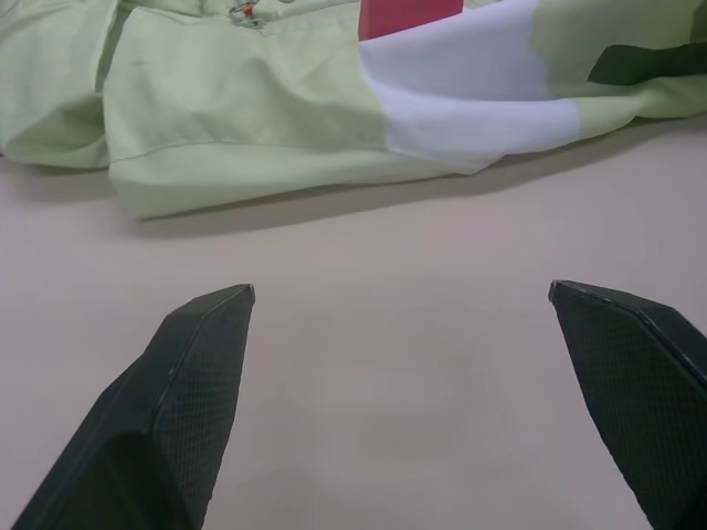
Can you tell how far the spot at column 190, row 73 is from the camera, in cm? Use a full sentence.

Along the camera's viewing axis, the spot at column 190, row 73 is 22.8 cm out.

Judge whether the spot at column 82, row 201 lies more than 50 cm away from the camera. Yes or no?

No

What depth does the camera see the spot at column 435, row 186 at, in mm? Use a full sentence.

In camera coordinates, the spot at column 435, row 186 has a depth of 210 mm.

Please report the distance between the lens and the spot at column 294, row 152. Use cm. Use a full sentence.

The range from the camera to the spot at column 294, row 152 is 20.9 cm.

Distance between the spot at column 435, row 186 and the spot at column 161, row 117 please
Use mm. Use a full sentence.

Measured in 3D, the distance from the spot at column 435, row 186 to the spot at column 161, row 117 is 143 mm.

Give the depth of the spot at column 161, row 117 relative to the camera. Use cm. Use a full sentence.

The spot at column 161, row 117 lies at roughly 22.2 cm from the camera.

